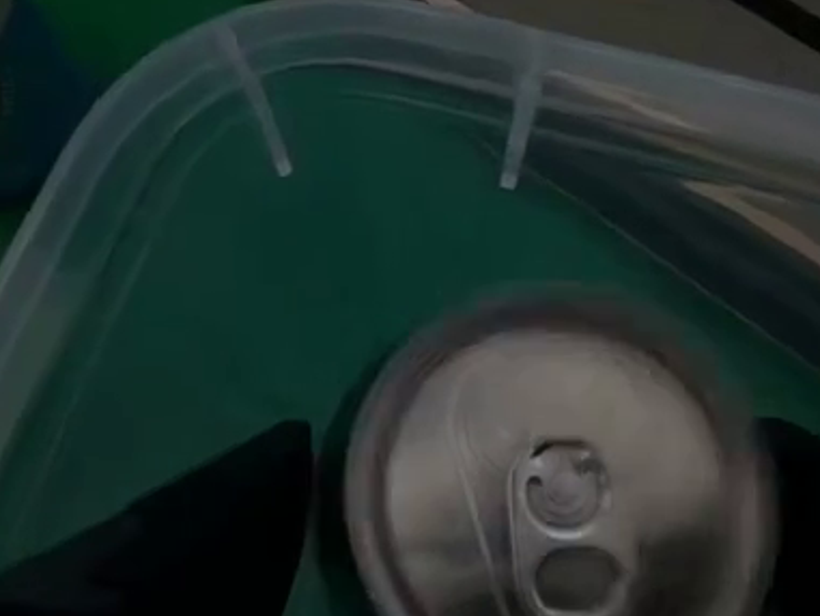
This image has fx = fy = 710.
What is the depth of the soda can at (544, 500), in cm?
8.4
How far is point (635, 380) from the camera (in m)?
0.087
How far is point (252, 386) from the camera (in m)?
0.228
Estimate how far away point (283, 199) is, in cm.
24.8
